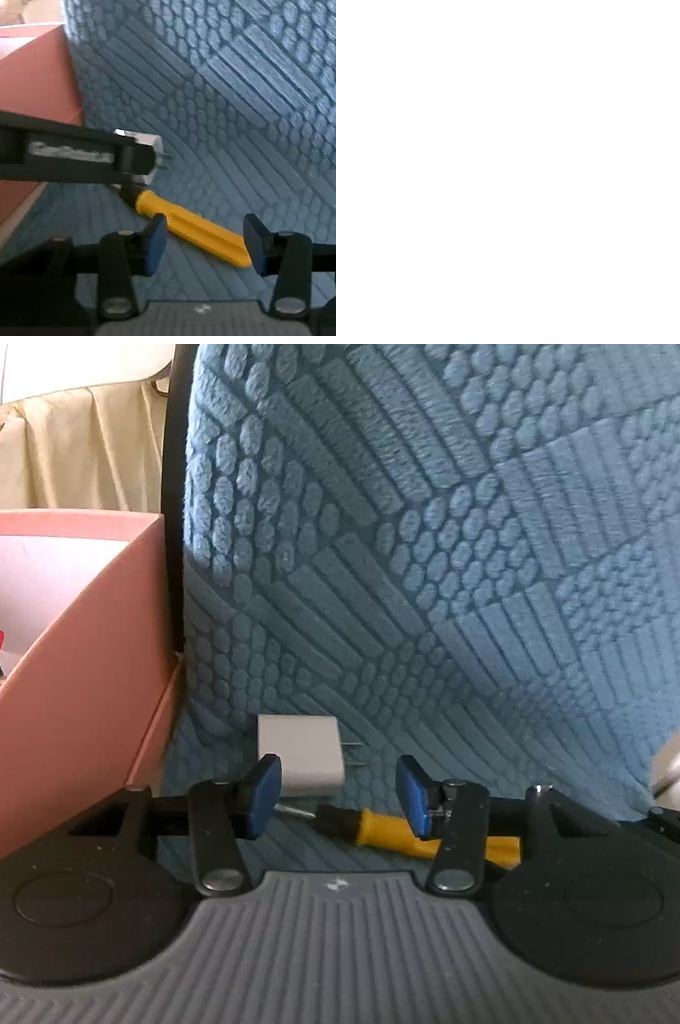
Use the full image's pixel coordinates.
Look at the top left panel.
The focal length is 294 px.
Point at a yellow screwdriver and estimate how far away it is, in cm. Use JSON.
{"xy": [196, 228], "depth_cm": 19.7}
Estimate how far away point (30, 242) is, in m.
0.201
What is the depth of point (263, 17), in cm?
16.2
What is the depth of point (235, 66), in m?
0.190
